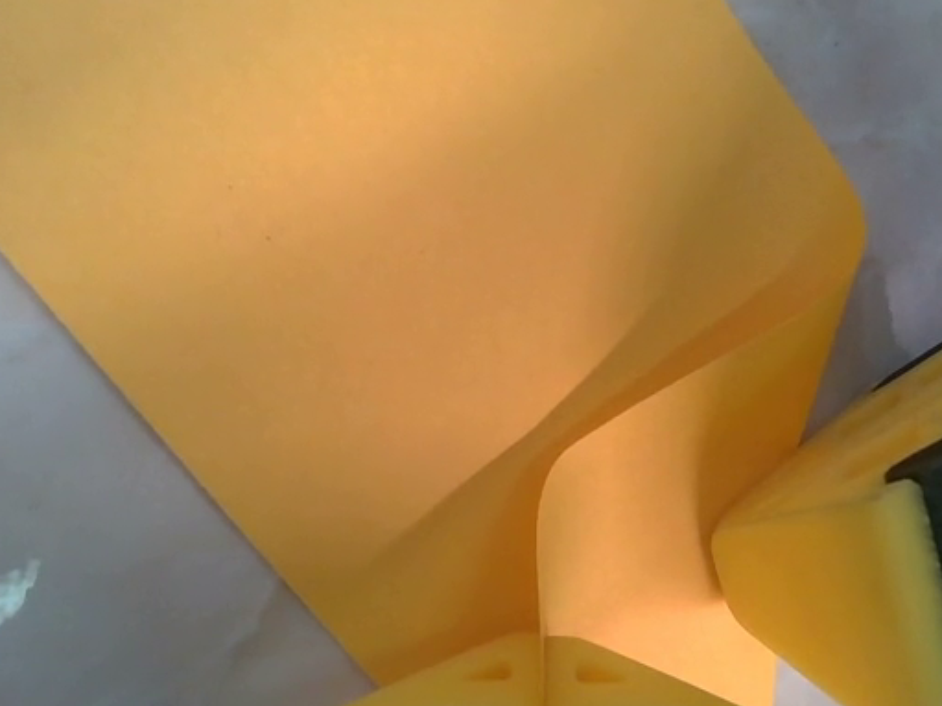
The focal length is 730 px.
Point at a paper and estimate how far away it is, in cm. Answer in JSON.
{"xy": [380, 225], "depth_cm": 8.9}
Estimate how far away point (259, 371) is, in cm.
8.3
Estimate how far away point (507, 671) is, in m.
0.081
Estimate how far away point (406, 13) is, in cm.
9.1
